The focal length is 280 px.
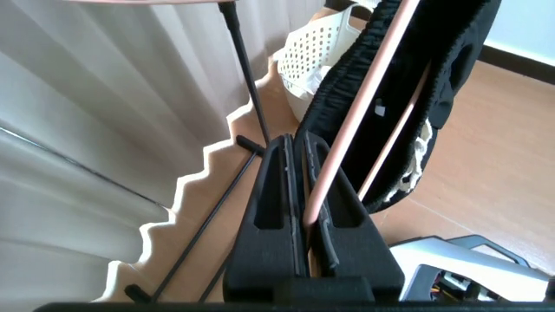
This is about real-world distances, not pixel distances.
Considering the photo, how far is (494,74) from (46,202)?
1853 millimetres

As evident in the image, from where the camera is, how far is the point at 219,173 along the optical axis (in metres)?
1.238

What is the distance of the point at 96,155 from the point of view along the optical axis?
747 millimetres

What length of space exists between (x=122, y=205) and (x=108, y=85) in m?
0.432

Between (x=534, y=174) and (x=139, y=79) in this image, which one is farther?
(x=534, y=174)

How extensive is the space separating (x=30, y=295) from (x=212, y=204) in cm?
61.1

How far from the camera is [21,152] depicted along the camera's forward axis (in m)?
0.581

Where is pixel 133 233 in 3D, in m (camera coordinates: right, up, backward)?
(-0.537, -0.290, -1.066)

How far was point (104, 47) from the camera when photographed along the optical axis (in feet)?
2.024

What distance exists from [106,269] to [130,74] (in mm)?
773

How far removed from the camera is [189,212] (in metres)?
1.183

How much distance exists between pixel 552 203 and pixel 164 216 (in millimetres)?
1549

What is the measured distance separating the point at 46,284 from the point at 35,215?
0.974 ft

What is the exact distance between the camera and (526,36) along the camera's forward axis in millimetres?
1231

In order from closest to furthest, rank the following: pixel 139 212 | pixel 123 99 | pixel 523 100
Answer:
pixel 123 99, pixel 139 212, pixel 523 100

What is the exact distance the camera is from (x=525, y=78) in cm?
134.6

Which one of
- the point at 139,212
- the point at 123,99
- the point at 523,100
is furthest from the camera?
the point at 523,100

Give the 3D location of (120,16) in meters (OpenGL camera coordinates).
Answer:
(-0.336, 0.305, -0.610)

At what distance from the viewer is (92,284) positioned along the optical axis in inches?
40.31

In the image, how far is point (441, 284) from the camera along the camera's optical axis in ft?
2.706

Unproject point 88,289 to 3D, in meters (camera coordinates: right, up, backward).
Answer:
(-0.674, -0.482, -1.016)

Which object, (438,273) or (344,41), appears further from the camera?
(344,41)
